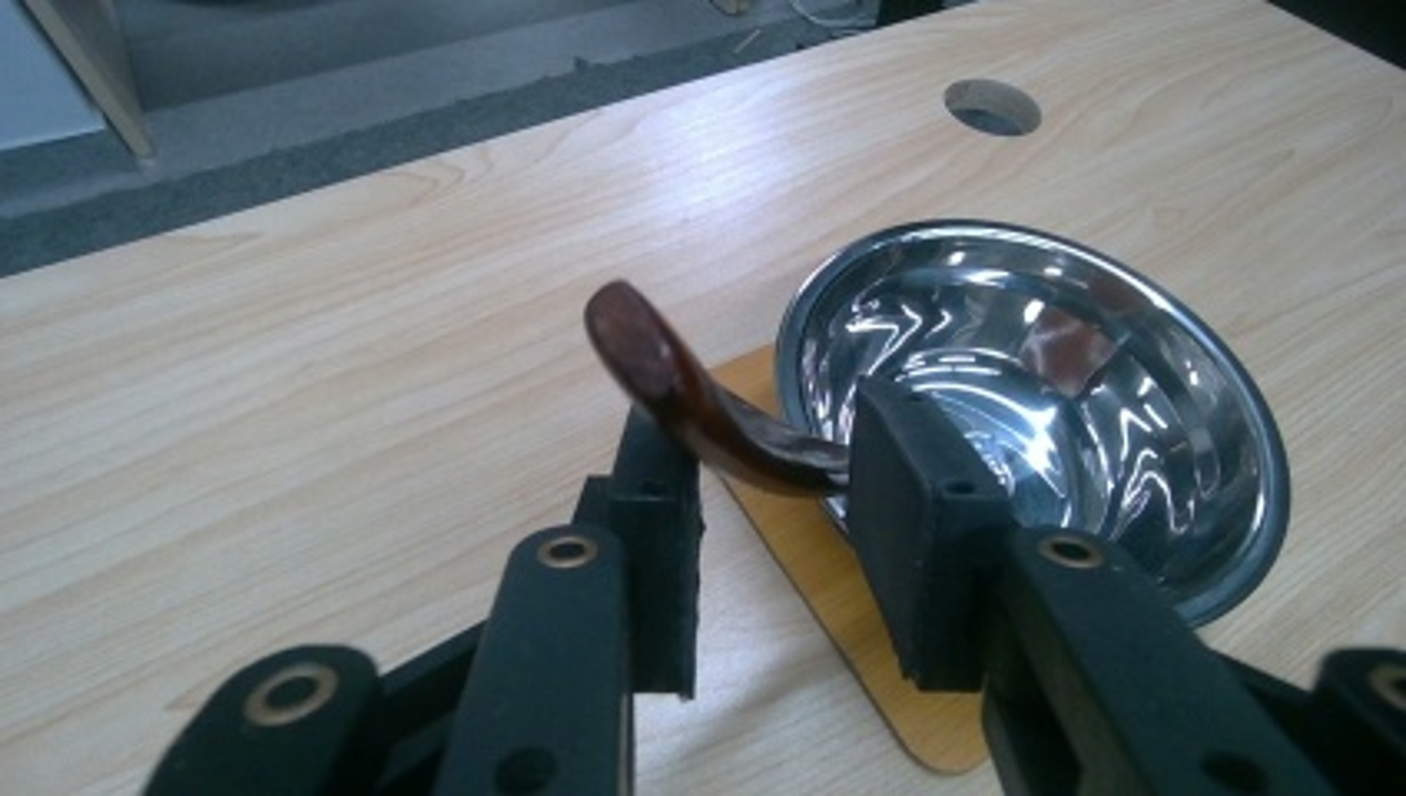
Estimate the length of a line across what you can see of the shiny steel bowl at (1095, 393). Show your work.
True size ≈ 13.2 cm
Opposite edges: (818, 274), (1283, 506)
Apparent size = √((1283 - 818)² + (506 - 274)²) = 520 px
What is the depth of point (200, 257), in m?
0.267
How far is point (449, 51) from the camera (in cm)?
139.7
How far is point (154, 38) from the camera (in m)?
1.352
